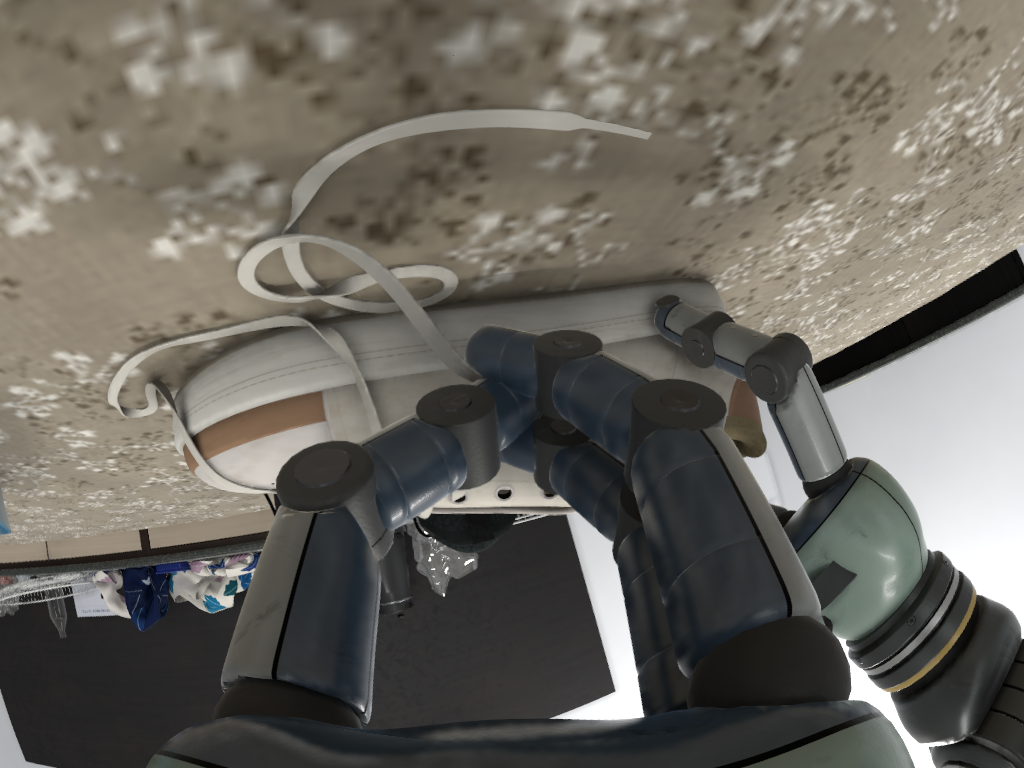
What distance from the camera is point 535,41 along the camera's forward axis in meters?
0.074

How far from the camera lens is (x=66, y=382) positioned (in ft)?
0.413

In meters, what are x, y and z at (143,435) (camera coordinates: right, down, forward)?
(-0.215, 0.030, 0.206)

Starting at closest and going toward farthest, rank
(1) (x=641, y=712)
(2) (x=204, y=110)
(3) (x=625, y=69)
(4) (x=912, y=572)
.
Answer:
(2) (x=204, y=110) < (3) (x=625, y=69) < (4) (x=912, y=572) < (1) (x=641, y=712)

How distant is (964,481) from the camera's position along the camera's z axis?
3.053 ft

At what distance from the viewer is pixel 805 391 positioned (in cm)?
13.9

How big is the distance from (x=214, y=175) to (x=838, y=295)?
1.409ft

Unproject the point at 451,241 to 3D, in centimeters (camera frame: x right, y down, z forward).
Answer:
(-1.9, -4.4, 13.7)

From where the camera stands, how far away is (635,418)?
0.077 m

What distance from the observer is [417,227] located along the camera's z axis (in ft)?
0.411

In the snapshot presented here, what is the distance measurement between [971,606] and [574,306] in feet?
0.693

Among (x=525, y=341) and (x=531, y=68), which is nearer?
(x=531, y=68)

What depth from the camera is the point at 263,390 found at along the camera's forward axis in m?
0.144

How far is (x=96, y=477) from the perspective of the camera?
0.248 meters

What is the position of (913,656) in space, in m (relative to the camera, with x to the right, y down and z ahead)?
(0.148, 0.101, 0.100)

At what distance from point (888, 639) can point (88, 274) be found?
11.32 inches

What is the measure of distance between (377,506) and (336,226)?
0.076 meters

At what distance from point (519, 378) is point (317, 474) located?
0.051 meters

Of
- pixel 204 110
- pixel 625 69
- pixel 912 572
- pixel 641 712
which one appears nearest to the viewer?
pixel 204 110

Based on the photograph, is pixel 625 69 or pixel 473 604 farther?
pixel 473 604

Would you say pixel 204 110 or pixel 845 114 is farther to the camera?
pixel 845 114

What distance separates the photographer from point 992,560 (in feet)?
2.622

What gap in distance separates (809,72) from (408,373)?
0.534ft
